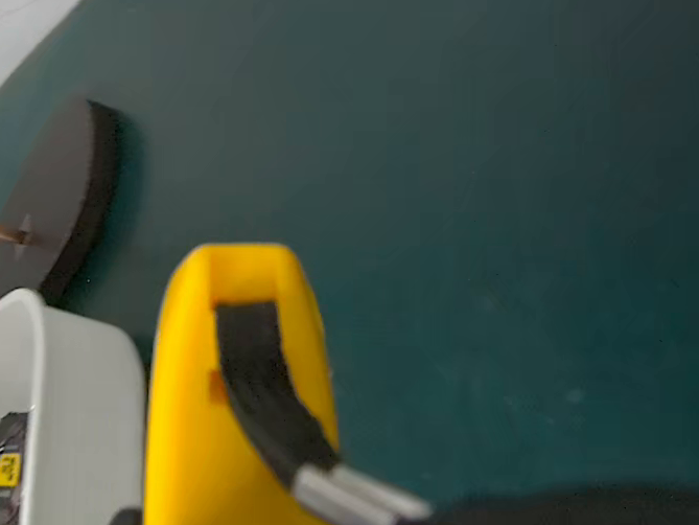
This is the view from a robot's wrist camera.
**Question:** The small yellow tape measure seen at (237,500) or the surface at (413,458), farther from camera?
**Answer:** The surface at (413,458)

**Question:** Which of these is closer to the viewer: the surface at (41,39) or the surface at (501,381)?
**Answer:** The surface at (501,381)

**Question:** If I'm looking through this camera, how far away is the surface at (510,257)?
**Answer:** 239 mm

